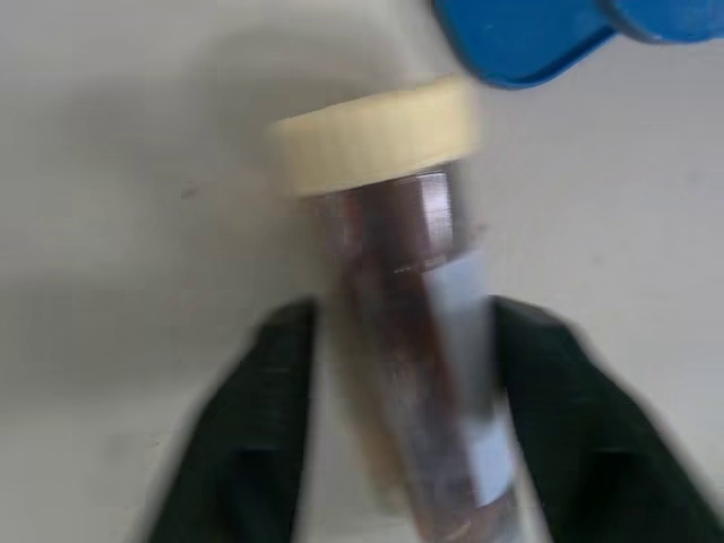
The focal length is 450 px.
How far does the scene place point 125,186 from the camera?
0.09m

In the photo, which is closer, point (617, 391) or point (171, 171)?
point (617, 391)

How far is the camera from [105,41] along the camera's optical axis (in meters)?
0.09

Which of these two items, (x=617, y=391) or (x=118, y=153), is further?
(x=118, y=153)

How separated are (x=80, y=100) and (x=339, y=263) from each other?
60 millimetres

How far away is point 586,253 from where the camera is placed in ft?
0.40

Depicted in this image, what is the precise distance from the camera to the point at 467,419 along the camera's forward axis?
0.303 feet

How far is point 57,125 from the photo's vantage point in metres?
0.09

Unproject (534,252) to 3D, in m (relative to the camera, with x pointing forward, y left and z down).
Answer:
(0.115, -0.044, -0.006)

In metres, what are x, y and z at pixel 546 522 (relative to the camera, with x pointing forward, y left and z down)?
(0.075, -0.031, 0.042)

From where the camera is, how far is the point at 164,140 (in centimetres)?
9.1

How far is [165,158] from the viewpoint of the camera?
9.2 cm

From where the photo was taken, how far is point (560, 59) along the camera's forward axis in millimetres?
100

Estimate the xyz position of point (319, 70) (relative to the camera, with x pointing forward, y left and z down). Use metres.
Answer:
(0.093, 0.009, -0.043)

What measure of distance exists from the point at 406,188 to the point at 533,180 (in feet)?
0.15

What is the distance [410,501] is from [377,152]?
7.6 cm

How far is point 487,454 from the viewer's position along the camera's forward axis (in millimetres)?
96

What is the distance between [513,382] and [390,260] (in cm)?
3.4

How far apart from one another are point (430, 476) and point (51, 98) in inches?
4.27

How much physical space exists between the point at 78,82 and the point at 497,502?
0.12 m
